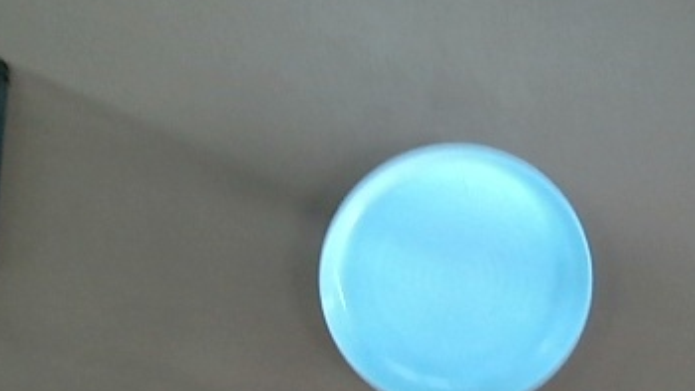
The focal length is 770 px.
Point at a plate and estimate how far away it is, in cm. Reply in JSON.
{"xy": [455, 253], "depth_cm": 53.2}
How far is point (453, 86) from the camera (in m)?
0.507
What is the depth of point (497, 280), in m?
0.535
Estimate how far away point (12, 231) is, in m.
0.544
